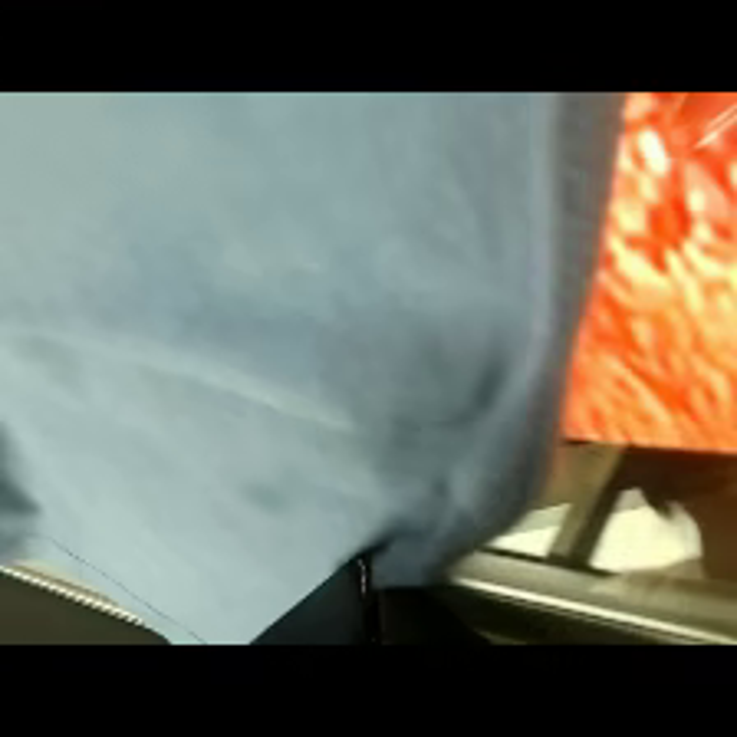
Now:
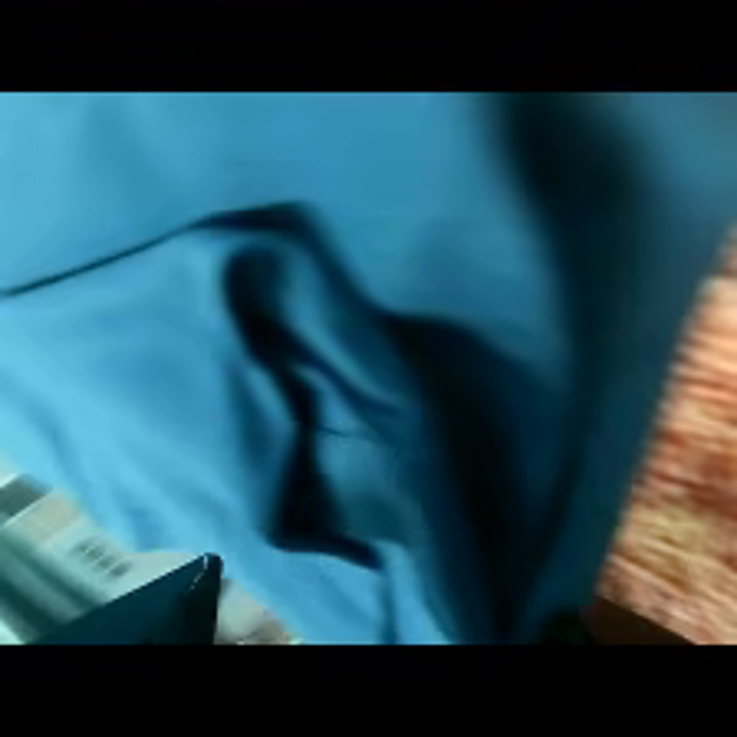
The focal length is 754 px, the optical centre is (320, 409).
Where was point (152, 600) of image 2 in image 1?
on the gripper
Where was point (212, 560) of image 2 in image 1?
on the gripper
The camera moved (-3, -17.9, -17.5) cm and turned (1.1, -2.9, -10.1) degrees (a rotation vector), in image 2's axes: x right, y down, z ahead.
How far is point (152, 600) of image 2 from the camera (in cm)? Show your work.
In image 1: it moves with the camera, so can't triangulate
Estimated depth ≈ 15.8 cm
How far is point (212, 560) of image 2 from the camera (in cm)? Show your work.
In image 1: it moves with the camera, so can't triangulate
Estimated depth ≈ 19.0 cm
